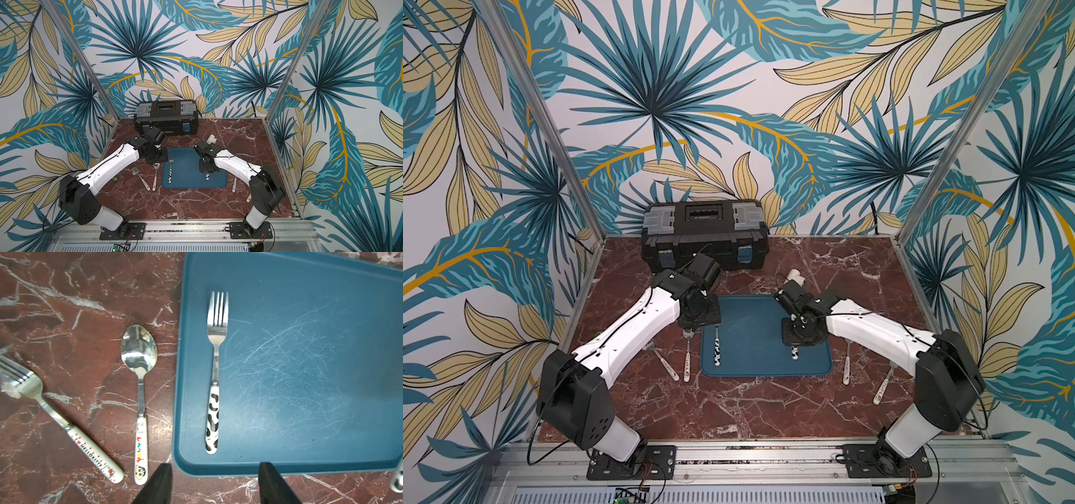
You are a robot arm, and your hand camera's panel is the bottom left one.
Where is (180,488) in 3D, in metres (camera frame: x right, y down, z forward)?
(-0.027, 0.137, 0.263)

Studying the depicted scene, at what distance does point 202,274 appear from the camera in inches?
7.89

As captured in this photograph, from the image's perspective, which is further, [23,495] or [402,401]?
[402,401]

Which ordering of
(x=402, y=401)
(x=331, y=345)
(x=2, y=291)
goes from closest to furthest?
(x=2, y=291)
(x=331, y=345)
(x=402, y=401)

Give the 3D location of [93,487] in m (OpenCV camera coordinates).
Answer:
(-0.133, 0.125, 0.249)

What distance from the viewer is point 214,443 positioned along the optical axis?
9.18 inches

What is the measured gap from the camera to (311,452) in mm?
268

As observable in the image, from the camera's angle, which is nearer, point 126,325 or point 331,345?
point 126,325

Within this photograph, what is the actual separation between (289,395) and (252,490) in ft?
0.468

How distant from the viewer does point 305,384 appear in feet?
0.786

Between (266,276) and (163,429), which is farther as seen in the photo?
(163,429)

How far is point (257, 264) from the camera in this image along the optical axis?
0.203 meters

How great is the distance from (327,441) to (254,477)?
11.8cm

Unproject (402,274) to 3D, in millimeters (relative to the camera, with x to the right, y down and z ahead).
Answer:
(265, -128, 217)

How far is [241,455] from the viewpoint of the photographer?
0.840 ft

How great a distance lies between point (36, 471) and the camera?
0.237 m

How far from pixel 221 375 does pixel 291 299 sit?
0.122 meters

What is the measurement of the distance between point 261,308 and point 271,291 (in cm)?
2.1

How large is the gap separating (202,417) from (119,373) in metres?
0.111

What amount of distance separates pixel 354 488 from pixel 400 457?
8.9cm

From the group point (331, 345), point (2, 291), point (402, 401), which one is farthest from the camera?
point (402, 401)

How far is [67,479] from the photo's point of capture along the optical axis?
0.243m

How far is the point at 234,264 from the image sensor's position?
201 millimetres
